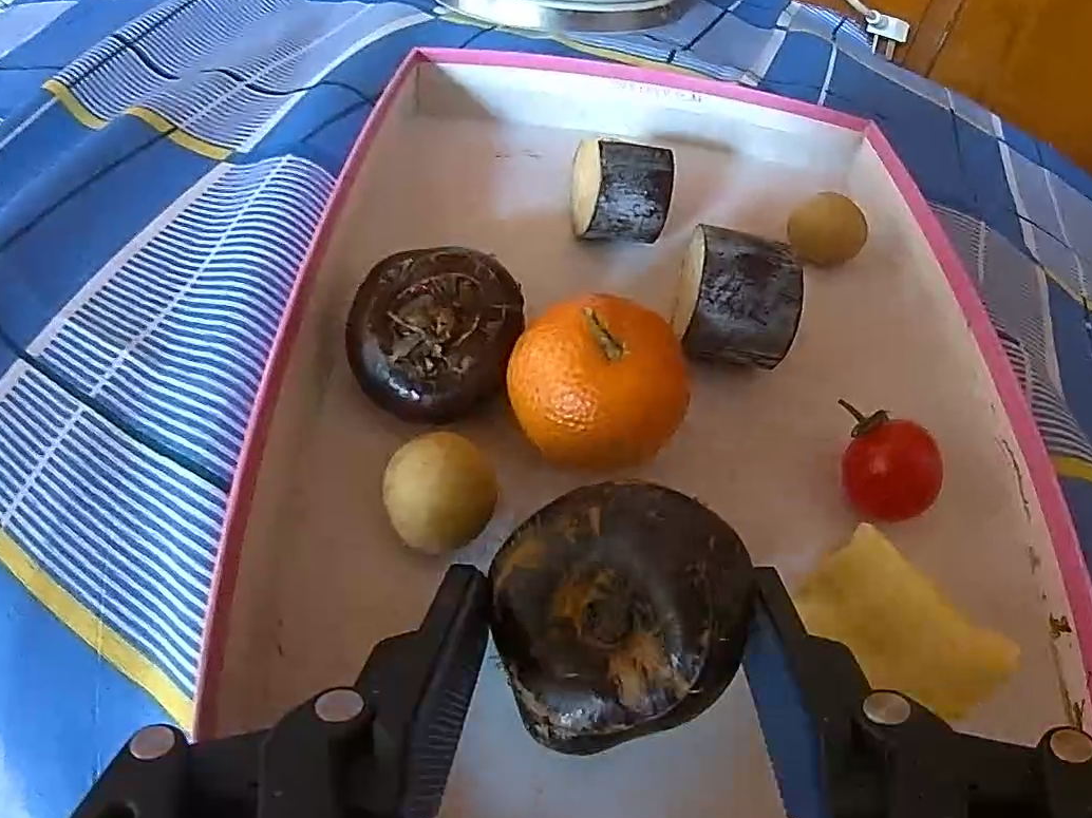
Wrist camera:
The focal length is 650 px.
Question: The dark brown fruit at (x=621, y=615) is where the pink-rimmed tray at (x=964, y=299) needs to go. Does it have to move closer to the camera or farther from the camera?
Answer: closer

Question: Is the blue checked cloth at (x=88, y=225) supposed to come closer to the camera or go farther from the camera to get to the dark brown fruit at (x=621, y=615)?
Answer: closer

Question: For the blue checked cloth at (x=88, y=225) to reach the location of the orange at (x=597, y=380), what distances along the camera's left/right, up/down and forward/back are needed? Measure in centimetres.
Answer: 17.9 centimeters right, then 5.9 centimeters down, then 3.8 centimeters back

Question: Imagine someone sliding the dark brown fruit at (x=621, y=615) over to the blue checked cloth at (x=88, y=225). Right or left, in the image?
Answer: left

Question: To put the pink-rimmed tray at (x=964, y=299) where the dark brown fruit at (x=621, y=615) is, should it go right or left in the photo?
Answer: left

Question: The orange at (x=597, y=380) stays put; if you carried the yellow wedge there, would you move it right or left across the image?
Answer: left

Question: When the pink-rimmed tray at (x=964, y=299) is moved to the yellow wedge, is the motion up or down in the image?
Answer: down

